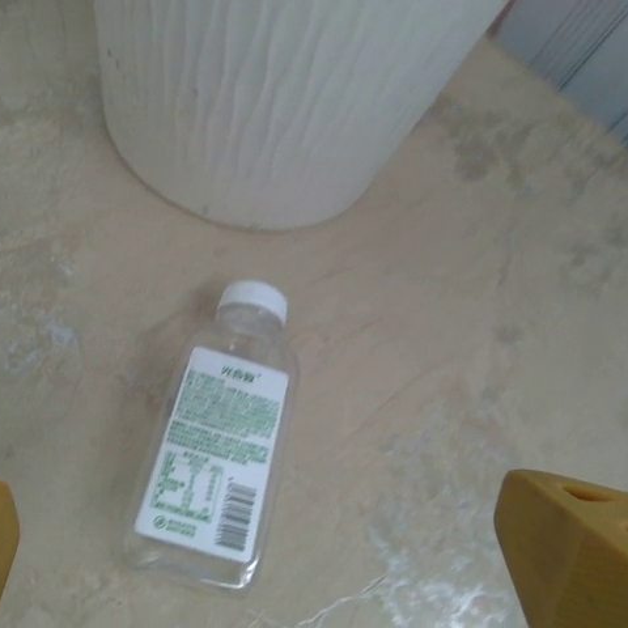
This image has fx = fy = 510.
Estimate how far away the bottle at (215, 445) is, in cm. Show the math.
Real size ≈ 15.2 cm
Endpoints: (185, 578), (253, 282)
Apparent size = sqrt((253 - 185)^2 + (578 - 282)^2) = 304 px
Distance from the camera = focal length * real size / apparent size = 510 * 15.2 / 304 = 25.5 cm
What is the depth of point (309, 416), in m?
0.30
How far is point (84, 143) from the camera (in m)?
0.36
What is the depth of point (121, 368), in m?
0.29
